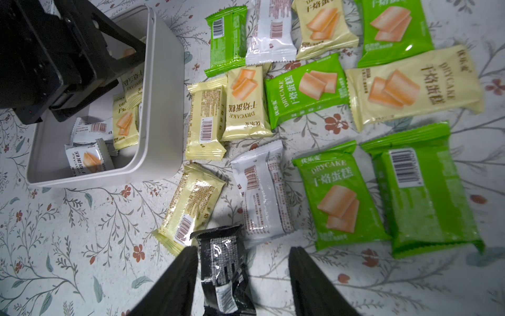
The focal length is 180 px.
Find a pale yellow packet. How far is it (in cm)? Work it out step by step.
Location: (430, 82)
Opposite edges: (410, 57), (419, 114)
Size in pixels = √((419 − 410)² + (114 − 57)²) = 58 px
Physical size ≈ 4.4 cm
Distance from the camera = focal length × physical size ÷ size in pixels = 180 × 4.4 ÷ 58 = 13.7 cm
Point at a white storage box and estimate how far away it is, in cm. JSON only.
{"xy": [151, 160], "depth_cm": 17.3}
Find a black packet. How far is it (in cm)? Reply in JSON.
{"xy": [225, 280], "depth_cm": 14.3}
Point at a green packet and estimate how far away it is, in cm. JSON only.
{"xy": [428, 212], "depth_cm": 11.9}
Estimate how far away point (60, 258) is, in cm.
24.9
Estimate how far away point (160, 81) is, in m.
0.192
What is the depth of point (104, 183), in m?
0.217
